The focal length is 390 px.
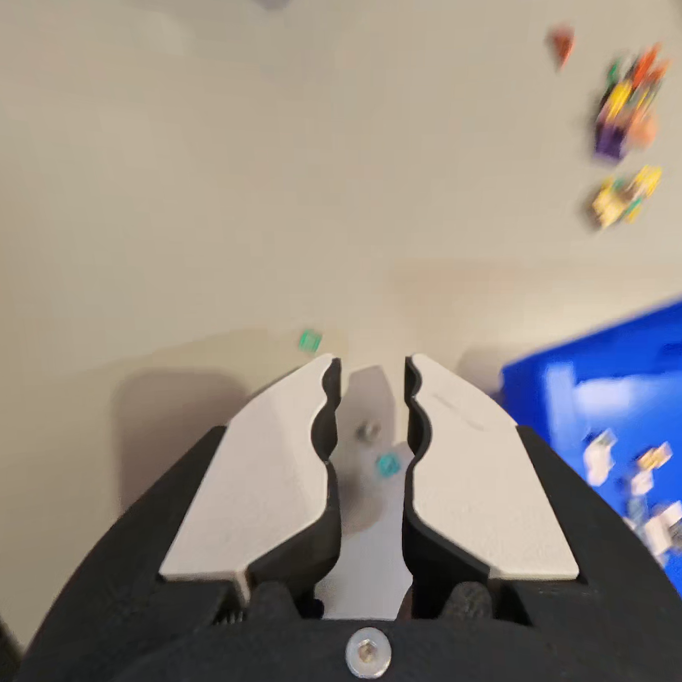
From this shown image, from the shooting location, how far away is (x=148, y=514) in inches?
2.88

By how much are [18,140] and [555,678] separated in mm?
235

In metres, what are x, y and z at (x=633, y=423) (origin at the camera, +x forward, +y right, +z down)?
(0.184, 0.153, 0.044)

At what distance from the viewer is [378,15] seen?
0.718ft

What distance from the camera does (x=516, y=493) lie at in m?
0.07

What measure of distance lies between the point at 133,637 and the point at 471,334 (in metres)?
0.17

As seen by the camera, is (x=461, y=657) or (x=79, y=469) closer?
(x=461, y=657)

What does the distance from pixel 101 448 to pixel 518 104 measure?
0.26m

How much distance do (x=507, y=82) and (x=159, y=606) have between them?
0.27m

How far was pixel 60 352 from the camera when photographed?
0.524 ft

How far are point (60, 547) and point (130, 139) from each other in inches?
6.47

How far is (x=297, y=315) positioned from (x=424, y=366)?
0.252 ft

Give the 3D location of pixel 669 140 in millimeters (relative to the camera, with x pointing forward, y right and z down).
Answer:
(232, 201, -119)

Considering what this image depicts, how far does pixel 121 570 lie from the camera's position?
0.06 metres

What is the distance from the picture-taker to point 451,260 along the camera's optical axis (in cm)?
19.3

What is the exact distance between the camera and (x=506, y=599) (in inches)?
2.19

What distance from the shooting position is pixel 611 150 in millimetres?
216

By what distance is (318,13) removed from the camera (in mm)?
213

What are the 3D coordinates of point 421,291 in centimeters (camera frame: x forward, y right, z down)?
(18.7, 4.0, -2.2)
